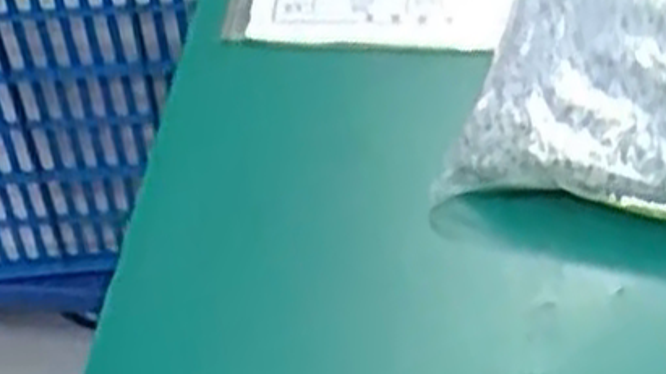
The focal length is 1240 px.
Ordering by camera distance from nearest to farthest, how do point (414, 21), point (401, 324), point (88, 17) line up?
point (401, 324), point (414, 21), point (88, 17)

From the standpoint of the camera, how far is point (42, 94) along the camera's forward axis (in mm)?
1025

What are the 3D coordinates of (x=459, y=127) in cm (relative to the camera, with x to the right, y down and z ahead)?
(4.5, -2.1, 44.1)

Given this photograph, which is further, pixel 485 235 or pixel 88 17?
pixel 88 17

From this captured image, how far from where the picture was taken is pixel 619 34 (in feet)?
1.442

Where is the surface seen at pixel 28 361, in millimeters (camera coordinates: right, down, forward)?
(-284, 164, 1206)

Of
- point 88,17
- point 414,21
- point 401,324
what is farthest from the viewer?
point 88,17

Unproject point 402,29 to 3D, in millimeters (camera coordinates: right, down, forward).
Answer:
(29, -64, 508)

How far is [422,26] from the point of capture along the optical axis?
0.506 metres

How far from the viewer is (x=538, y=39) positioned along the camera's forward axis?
1.481ft

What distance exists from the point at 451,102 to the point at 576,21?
0.057m

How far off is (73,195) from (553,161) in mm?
751

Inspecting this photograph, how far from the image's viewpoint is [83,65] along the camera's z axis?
1028mm

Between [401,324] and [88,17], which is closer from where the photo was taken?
[401,324]

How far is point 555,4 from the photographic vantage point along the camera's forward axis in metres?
0.465

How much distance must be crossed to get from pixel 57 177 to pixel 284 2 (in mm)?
615

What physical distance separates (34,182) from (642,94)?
0.771 m

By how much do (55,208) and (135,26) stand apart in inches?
8.10

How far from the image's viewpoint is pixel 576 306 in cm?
39.5

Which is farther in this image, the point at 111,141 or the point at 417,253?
the point at 111,141

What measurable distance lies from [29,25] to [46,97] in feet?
0.267

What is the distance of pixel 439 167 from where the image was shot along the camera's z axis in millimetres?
432

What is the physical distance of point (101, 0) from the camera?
3.325 ft
